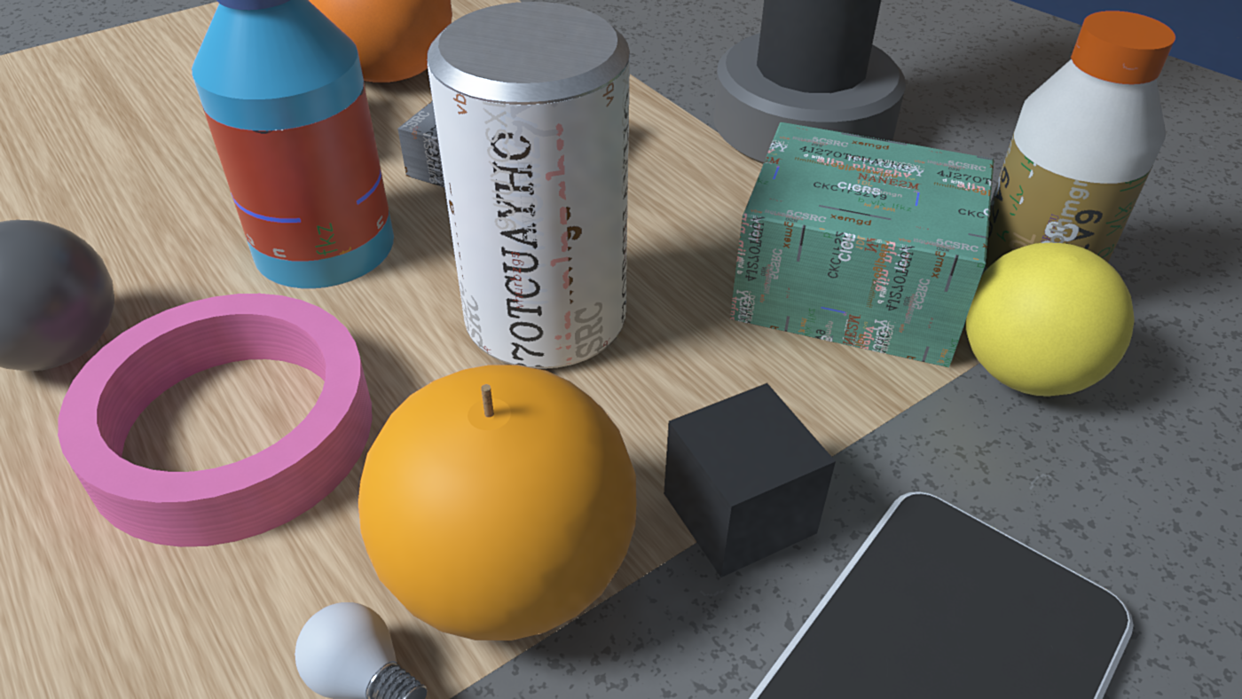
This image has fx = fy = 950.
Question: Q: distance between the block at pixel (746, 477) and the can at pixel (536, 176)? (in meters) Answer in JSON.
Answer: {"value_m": 0.116}

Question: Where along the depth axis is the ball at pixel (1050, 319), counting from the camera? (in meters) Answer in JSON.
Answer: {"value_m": 0.326}

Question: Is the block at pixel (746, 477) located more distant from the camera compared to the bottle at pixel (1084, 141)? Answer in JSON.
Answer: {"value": false}

